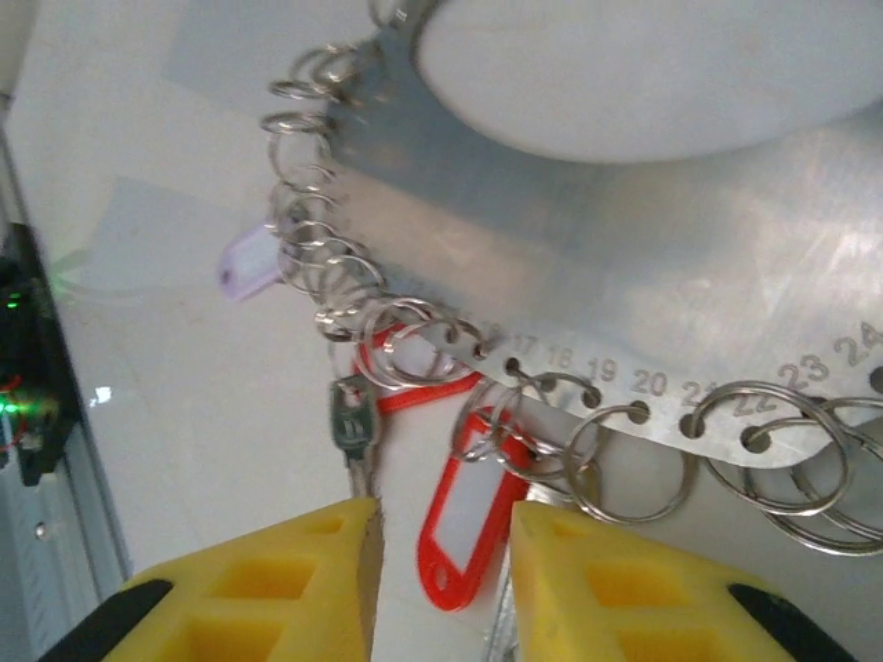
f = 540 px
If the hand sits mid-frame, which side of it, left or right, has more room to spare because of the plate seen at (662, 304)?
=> left
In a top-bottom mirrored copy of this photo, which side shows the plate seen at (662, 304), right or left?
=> right
